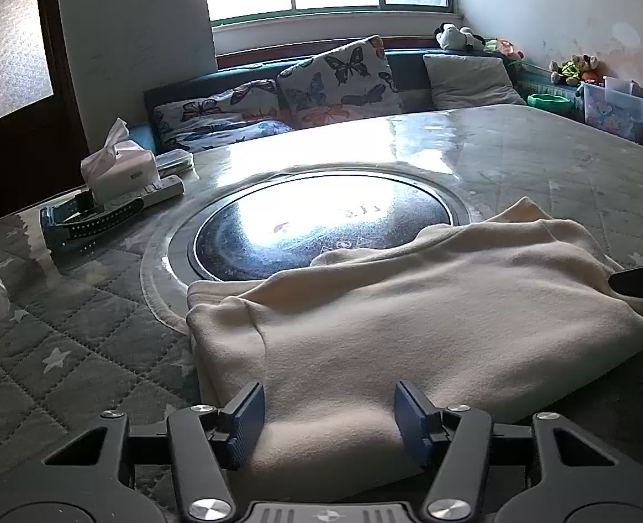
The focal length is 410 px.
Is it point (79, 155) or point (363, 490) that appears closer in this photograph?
point (363, 490)

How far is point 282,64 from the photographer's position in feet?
6.501

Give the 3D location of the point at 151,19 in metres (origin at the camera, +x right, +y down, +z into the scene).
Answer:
(-0.882, -1.271, 1.734)

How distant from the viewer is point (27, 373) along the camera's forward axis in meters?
0.220

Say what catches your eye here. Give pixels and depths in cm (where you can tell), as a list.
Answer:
- cream garment [383, 324]: 19.7 cm
- tissue box [118, 169]: 44.4 cm
- dark strap [90, 224]: 38.4 cm
- quilted table cover [24, 374]: 21.9 cm
- round glass hob [322, 230]

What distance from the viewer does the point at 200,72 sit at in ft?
6.383

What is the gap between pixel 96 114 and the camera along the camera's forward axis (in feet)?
5.983

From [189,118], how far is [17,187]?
3.917 ft

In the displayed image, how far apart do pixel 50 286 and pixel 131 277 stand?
94 mm

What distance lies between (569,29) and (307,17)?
1.758m

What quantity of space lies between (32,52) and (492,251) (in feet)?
8.733

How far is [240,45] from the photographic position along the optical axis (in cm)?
243.4

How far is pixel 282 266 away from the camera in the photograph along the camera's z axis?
12.05 inches

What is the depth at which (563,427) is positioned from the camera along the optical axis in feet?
0.263

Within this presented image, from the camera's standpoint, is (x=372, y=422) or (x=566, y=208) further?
(x=566, y=208)

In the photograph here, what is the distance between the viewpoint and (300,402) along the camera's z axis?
0.158m

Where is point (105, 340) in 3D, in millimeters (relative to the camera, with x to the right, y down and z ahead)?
(-145, 51, 244)

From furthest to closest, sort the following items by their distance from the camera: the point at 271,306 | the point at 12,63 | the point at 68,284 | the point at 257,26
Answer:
the point at 257,26
the point at 12,63
the point at 68,284
the point at 271,306
